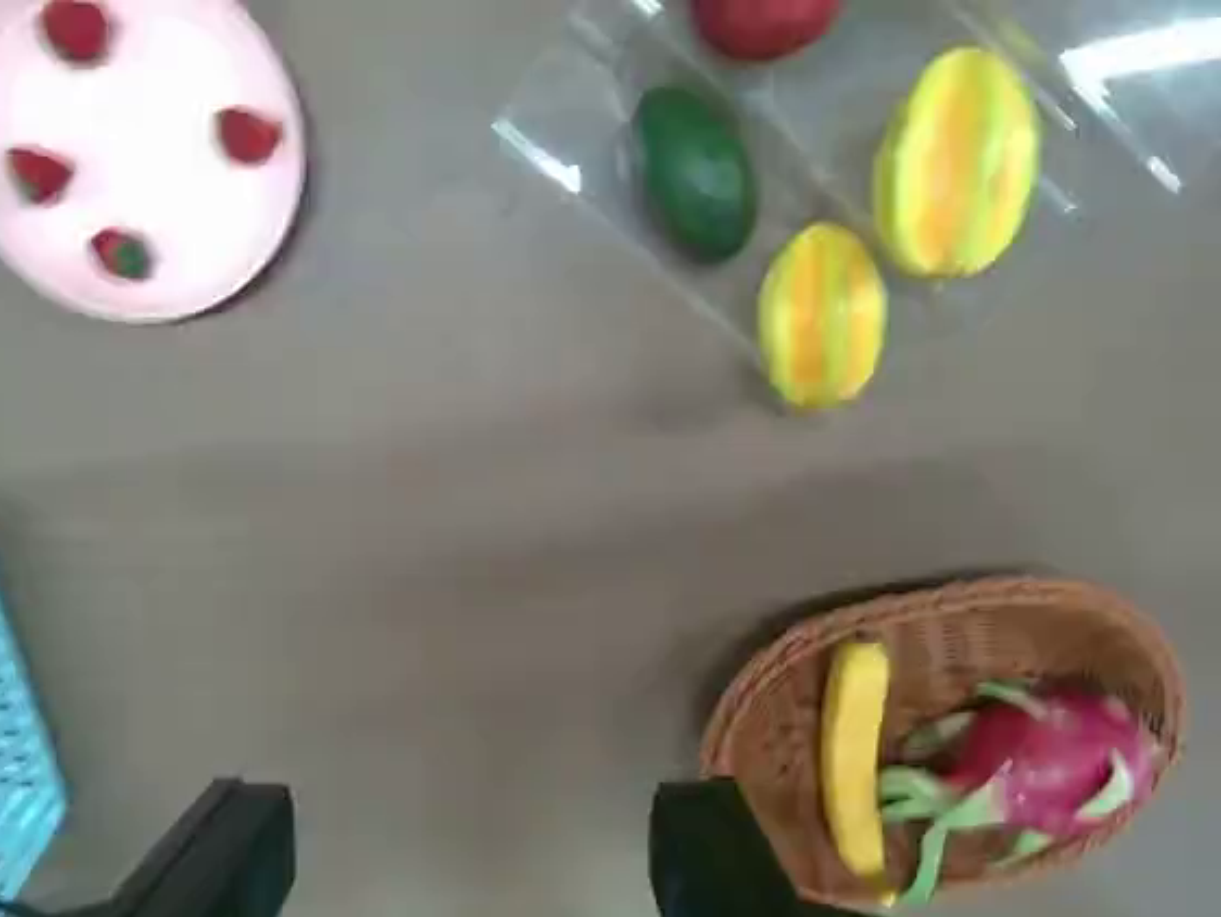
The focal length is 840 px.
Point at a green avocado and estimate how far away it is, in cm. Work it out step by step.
Position in the image: (696, 172)
Edges: (671, 85), (720, 259)
Span in the image = √((720 - 671)² + (259 - 85)²) = 181 px
Physical span ≈ 9.5 cm
Depth = focal length · physical span / span in the image = 840 · 9.5 / 181 = 44.1 cm
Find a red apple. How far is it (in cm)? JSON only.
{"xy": [774, 33], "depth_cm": 36.7}
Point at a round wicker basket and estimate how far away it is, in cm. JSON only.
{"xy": [952, 635], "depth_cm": 62.3}
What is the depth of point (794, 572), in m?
0.608
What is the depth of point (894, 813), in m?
0.628
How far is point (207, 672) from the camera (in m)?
0.606
